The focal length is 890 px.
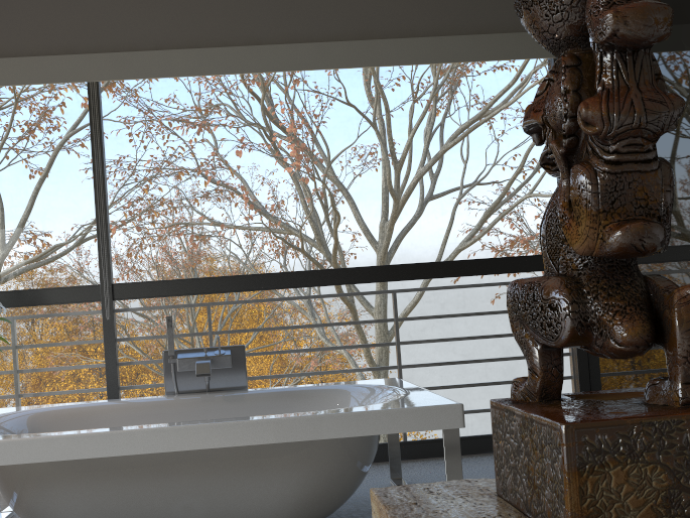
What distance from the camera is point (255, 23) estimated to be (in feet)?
16.2

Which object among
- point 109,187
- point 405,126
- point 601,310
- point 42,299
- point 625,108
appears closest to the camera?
point 625,108

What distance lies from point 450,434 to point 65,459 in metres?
1.28

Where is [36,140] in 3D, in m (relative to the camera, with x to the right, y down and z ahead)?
(-2.38, -0.91, 6.85)

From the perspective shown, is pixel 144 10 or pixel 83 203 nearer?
pixel 144 10

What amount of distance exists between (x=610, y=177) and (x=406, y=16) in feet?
15.3

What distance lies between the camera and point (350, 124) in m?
6.99

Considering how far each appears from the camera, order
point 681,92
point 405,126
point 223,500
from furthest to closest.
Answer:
point 405,126 → point 681,92 → point 223,500

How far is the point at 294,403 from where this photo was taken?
161 inches

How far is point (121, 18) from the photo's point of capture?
487 cm

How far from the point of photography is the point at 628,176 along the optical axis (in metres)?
0.57

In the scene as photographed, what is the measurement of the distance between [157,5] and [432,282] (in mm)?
2917

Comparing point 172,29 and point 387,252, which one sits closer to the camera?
point 172,29

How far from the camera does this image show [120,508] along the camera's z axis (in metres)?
3.17

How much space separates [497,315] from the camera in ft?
22.4

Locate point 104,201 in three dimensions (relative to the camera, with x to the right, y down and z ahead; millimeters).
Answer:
(-1305, -313, 4808)

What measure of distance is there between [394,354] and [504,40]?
2555 millimetres

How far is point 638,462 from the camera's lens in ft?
1.74

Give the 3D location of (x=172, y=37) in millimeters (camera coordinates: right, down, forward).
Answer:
(-943, -1208, 4895)

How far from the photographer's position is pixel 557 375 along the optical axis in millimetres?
631

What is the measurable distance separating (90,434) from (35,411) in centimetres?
117

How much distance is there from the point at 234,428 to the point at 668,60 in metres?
2.46

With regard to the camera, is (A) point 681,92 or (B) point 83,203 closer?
(A) point 681,92
